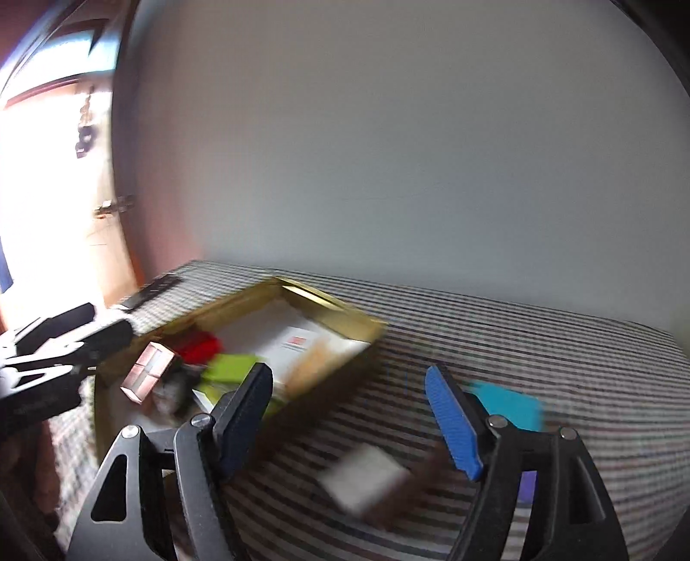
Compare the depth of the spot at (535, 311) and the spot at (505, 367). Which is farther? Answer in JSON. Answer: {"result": "spot at (535, 311)"}
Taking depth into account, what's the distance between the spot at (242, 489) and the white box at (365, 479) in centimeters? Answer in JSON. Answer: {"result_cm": 8.7}
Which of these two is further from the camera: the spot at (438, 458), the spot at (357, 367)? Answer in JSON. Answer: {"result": "spot at (357, 367)"}
